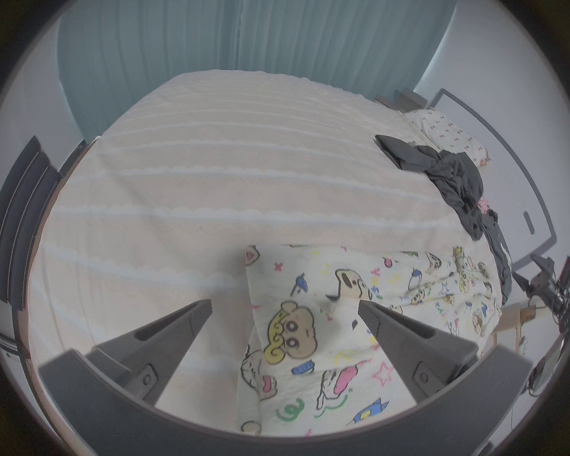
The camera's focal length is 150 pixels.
Input: Estimate depth: the surface at (x=344, y=290). No need to be exact. Tell me briefly.
Output: Its depth is about 13 centimeters.
Input: Please report the distance between the lens and the surface at (x=183, y=106). No need to be exact. Tell me briefly.
Output: It's about 31 centimeters away.
Input: Which is closest to the camera between the surface at (x=192, y=109) and the surface at (x=307, y=206)? Tell me briefly.
Output: The nearer one is the surface at (x=307, y=206).
Input: ok so the surface at (x=385, y=176) and the surface at (x=191, y=201), which one is further away from the camera in this shot
Tell me briefly.
Output: My answer is the surface at (x=385, y=176).
Input: How far is the surface at (x=286, y=208) from where the picture was taken? No need to be exact. Tell me briefly.
Output: That's 20 centimeters.
